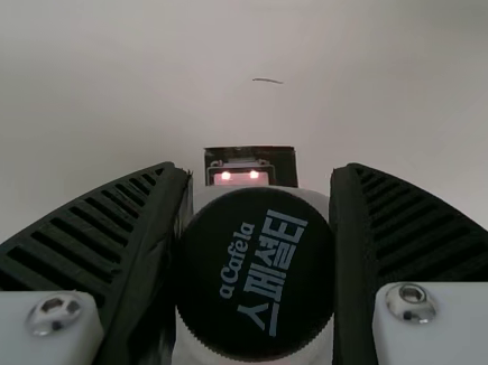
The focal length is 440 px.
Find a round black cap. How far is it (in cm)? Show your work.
Pixel: (254, 263)
Opposite edges: (254, 188), (254, 359)
Size in pixels = 359 − 188 = 171 px
Actual size ≈ 3.8 cm
Distance = focal length × actual size / size in pixels = 440 × 3.8 / 171 = 9.8 cm
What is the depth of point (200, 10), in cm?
37.1
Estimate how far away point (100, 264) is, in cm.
8.2
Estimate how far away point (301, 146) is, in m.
0.359
